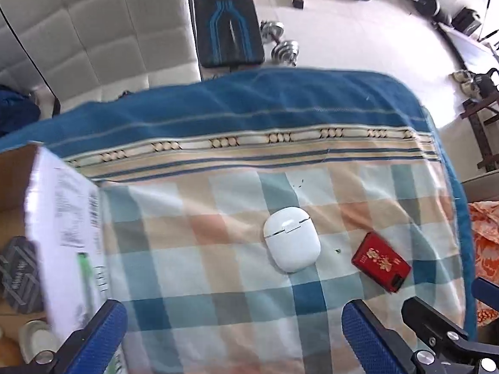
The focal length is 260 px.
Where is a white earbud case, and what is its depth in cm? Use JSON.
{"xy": [291, 240], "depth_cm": 21.9}
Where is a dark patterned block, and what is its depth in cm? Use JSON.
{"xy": [19, 281], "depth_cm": 18.1}
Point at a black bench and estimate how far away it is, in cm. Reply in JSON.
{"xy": [227, 19], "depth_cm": 93.8}
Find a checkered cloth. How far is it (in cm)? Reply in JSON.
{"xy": [223, 319], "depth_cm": 22.5}
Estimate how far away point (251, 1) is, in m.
0.932
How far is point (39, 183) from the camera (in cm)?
12.0
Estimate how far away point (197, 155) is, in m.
0.231
